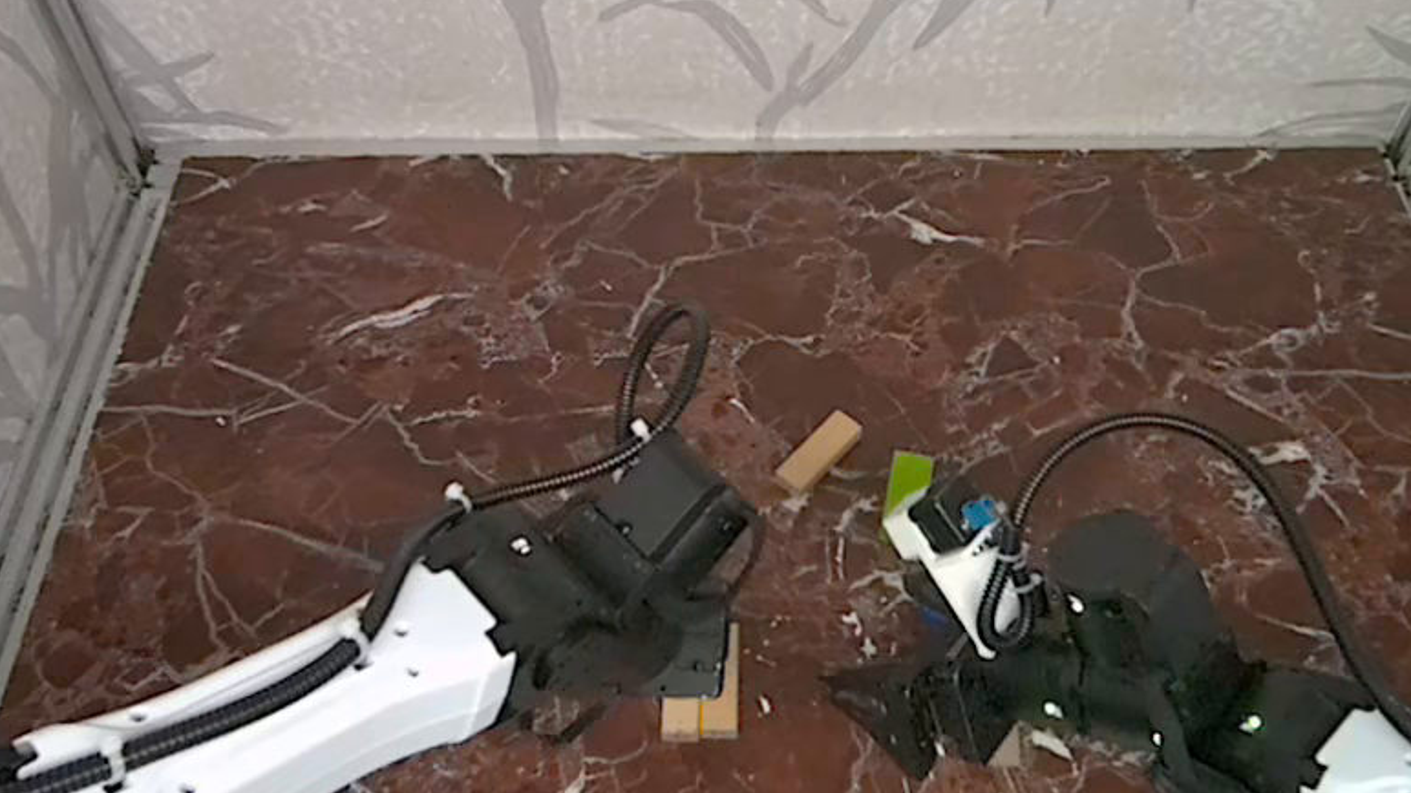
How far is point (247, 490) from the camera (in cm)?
101.9
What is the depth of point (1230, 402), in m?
1.073
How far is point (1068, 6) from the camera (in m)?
1.175
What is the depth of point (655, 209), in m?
1.203
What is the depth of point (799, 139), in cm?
127.7
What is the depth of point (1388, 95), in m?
1.244
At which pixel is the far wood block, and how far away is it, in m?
(823, 443), 1.028 m
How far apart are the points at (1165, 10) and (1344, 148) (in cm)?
24.2
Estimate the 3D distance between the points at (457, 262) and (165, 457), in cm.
28.0
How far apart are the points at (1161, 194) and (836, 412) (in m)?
0.398
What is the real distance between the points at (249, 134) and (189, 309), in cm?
21.8
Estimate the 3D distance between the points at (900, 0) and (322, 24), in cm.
50.5
